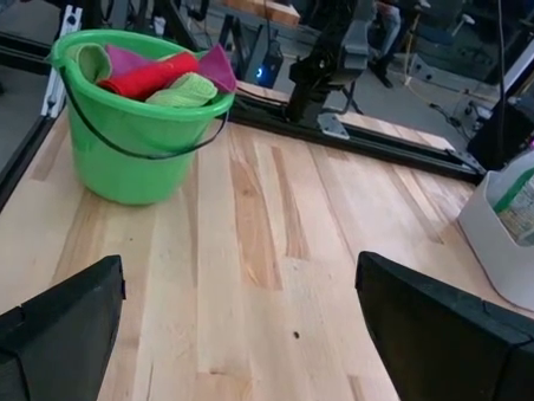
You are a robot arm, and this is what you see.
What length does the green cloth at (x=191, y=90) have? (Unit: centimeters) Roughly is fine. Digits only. 5
